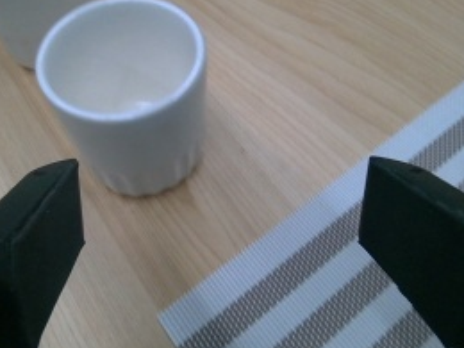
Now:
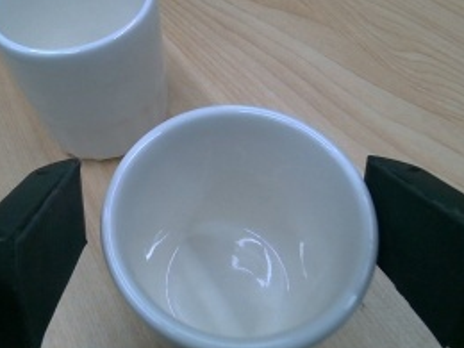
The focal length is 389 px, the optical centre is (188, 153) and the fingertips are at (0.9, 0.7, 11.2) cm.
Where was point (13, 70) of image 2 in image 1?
out of view
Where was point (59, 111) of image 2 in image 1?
[12, 23]
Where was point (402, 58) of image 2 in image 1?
out of view
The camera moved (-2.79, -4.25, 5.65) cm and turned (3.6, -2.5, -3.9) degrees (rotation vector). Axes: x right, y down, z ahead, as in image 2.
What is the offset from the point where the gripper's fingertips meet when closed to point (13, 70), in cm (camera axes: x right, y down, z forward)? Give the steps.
In image 1: out of view, so can't triangulate
Estimated depth ≈ 13.7 cm
Right of the camera = (x − centre x) × depth / focal length = (13 − 188) × 13.7 / 389 = -6.2 cm
Down from the camera = (y − centre y) × depth / focal length = (70 − 153) × 13.7 / 389 = -2.9 cm
From the fingertips = (right, down, depth) − fingertips = (-6.2, -2.9, 13.7) − (0.9, 0.7, 11.2) = (-7.1, -3.6, 2.5) cm
Is that point where the fingertips would close? no
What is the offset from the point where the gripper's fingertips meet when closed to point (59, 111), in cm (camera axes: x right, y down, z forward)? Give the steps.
In image 1: (12, 23)
Lens distortion: small
Without the rotation = (12, 23) rotated by (-3.6, 2.5, 3.9) degrees = (43, 41)
Shift in y = 41 − 111 = -70 px
Pixels from centre = 41 − 153 = -112 px
Depth = (focal length × move down − pixels from centre × move ahead) / shift = (389 × (-4.25) − (-112) × 5.65) / (-70) = (-1653.25 − (-632.8)) / (-70) = -1020.45 / (-70) = 14.6 cm
Right of the camera = (x − centre x) × depth / focal length = (59 − 188) × 14.6 / 389 = -4.8 cm
Down from the camera = (y − centre y) × depth / focal length = (111 − 153) × 14.6 / 389 = -1.6 cm
From the fingertips = (right, down, depth) − fingertips = (-4.8, -1.6, 14.6) − (0.9, 0.7, 11.2) = (-5.7, -2.3, 3.4) cm
Is that point where the fingertips would close? no
